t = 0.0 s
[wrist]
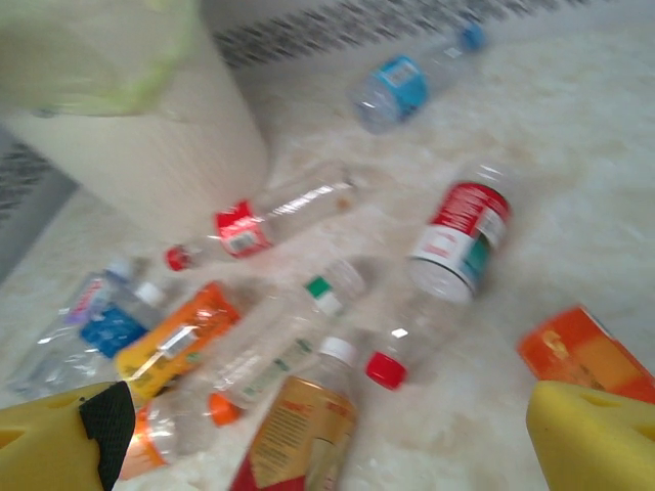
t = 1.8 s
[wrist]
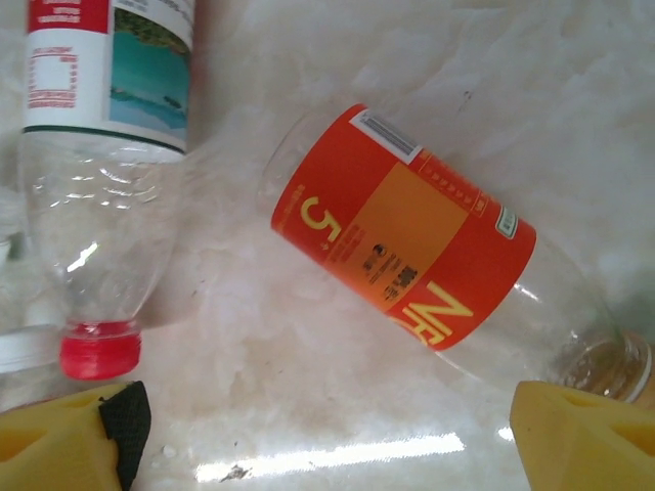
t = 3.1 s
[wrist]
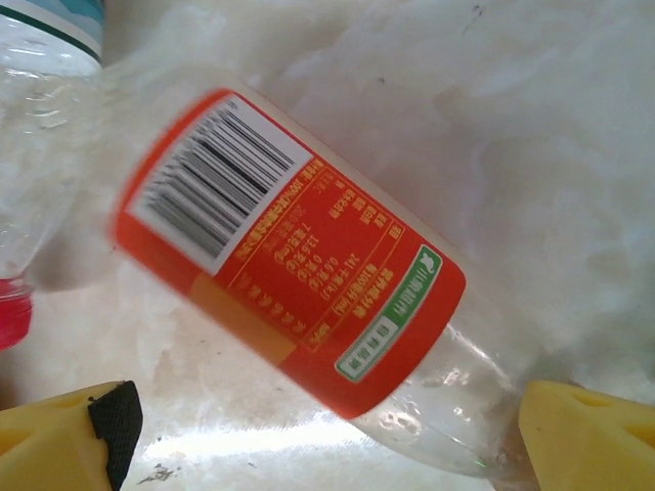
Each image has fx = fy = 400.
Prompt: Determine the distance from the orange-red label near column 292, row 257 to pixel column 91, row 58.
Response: ~105 mm

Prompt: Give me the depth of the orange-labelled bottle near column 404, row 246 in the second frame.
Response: ~124 mm

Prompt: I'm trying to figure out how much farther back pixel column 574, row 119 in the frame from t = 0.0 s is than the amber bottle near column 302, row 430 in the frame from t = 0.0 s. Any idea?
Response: ~154 mm

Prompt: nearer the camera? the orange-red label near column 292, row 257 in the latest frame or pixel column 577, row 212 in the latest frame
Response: the orange-red label near column 292, row 257 in the latest frame

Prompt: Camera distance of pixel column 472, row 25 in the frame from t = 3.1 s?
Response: ~136 mm

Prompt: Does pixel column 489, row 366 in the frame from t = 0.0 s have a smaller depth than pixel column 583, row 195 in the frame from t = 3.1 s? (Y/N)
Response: N

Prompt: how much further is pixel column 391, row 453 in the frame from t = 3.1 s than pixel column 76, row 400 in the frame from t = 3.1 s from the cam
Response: ~70 mm

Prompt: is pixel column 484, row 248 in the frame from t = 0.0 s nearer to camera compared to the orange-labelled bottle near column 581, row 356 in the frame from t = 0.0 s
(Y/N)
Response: N

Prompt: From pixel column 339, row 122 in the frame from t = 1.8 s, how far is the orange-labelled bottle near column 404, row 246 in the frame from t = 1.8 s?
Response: ~45 mm

